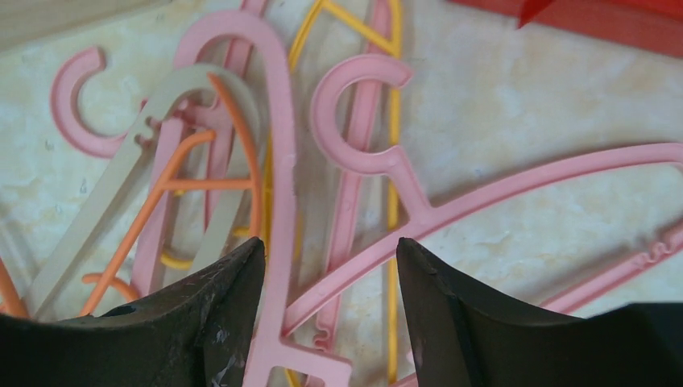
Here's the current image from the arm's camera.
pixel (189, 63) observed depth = 0.23m
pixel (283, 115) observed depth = 0.22m
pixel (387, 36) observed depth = 0.24m
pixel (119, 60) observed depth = 0.25m
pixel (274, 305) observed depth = 0.23m
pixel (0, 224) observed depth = 0.25m
